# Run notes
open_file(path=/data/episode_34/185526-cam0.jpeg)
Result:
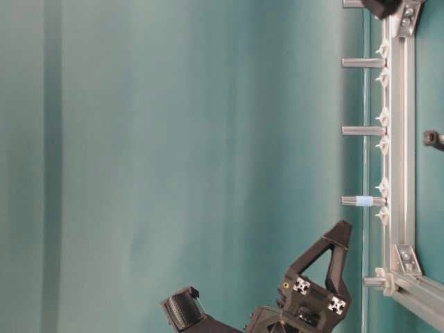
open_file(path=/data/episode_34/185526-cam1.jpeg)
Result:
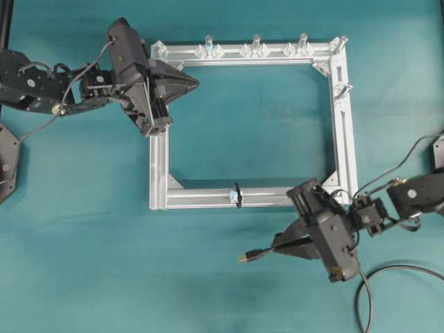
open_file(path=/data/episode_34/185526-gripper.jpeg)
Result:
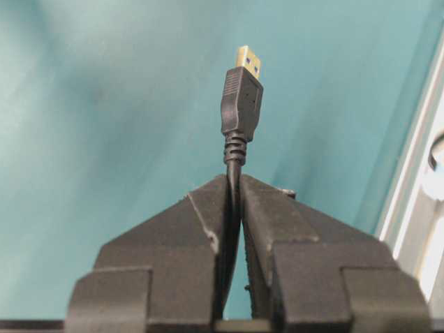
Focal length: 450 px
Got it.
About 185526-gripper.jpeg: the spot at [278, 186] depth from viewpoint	221 mm
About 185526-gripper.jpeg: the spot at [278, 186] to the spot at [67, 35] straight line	131 mm
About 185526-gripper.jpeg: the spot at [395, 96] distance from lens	247 mm
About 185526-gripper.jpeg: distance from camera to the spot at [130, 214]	205 mm
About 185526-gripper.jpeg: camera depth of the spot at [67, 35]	232 mm
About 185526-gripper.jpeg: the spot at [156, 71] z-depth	232 mm
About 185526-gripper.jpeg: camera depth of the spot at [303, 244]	92 mm
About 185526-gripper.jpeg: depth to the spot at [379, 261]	83 mm
